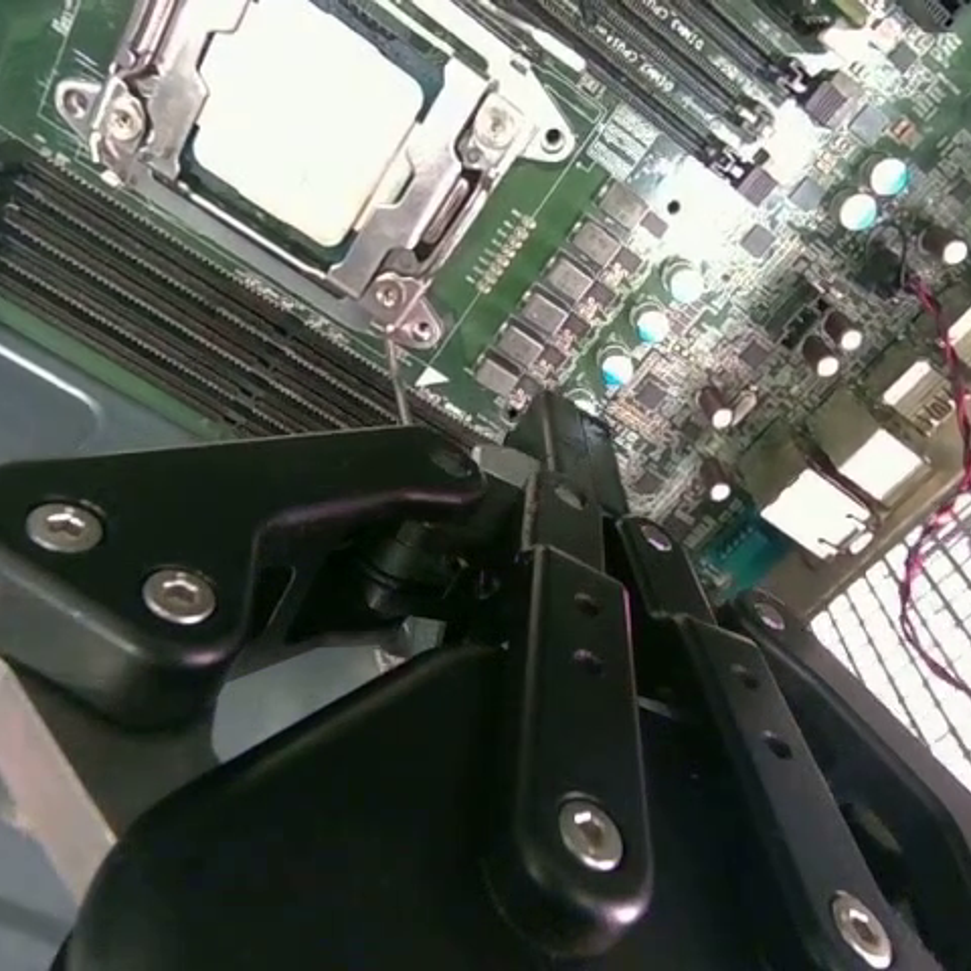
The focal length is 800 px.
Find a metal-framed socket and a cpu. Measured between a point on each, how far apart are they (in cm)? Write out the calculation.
Metal-framed socket: pixel (437, 225), depth ≈ 19.1 cm
Cpu: pixel (300, 112), depth ≈ 17.7 cm
Difference across the image ≈ 3.6 cm
Depth difference = 19.1 - 17.7 = 1.4 cm
Distance = √(difference across the image² + depth difference²) = √(3.6² + 1.4²) = 3.9 cm
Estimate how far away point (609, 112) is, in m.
0.18
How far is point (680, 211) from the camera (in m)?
0.19
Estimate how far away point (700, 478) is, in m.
0.23
